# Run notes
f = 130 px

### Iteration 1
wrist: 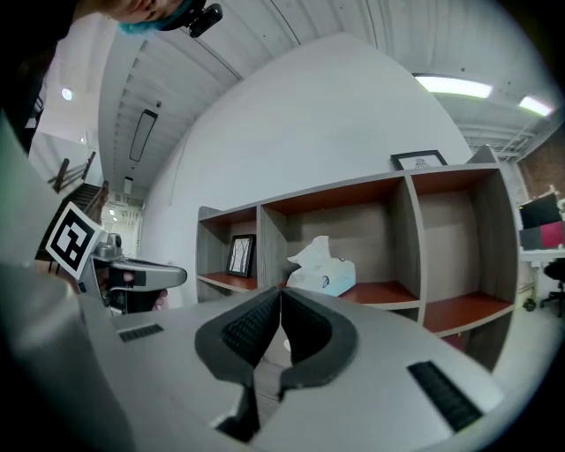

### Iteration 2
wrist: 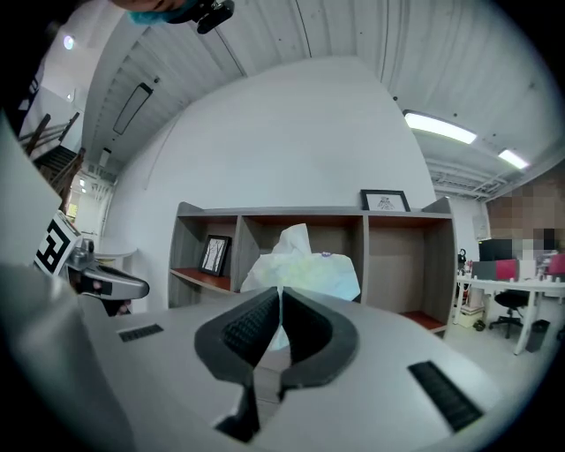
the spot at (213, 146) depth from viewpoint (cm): 68.6
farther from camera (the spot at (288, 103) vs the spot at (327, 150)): spot at (288, 103)
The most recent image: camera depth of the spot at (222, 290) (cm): 31.5
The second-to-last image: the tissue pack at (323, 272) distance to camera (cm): 21.7
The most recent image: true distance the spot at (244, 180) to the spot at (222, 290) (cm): 42.7
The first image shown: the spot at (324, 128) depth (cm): 40.3
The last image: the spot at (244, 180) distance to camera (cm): 54.1
